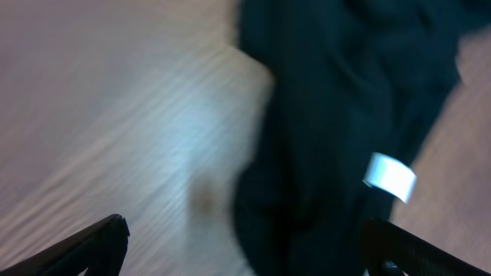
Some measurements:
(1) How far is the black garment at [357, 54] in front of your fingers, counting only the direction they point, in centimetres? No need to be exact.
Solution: Approx. 16 centimeters.
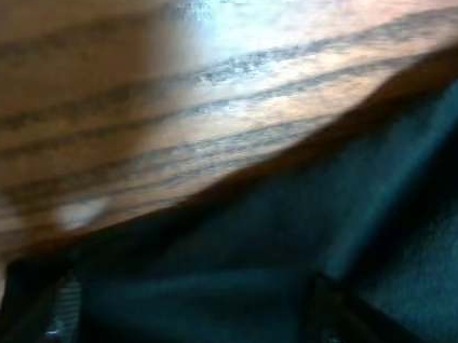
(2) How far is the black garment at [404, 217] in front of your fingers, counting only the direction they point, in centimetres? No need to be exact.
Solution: Approx. 1 centimeter.
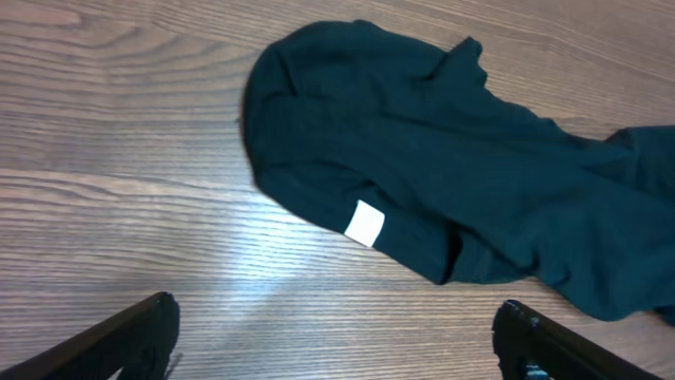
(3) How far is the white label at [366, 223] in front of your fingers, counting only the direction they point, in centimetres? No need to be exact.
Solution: Approx. 18 centimeters.
